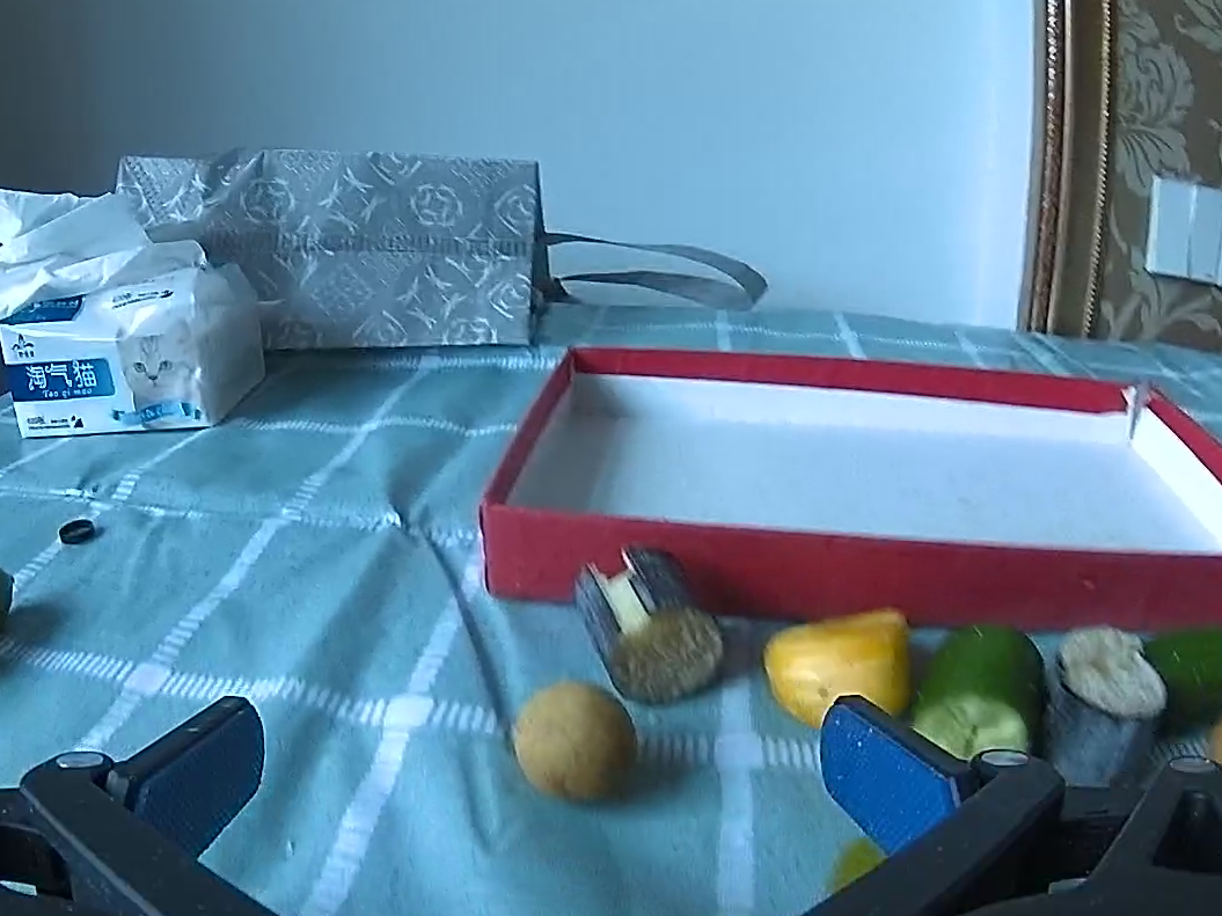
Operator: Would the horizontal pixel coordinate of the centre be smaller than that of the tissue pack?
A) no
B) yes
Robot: A
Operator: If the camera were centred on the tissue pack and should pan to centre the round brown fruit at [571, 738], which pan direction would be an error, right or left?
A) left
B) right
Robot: A
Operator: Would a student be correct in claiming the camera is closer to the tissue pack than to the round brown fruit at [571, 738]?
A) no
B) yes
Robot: A
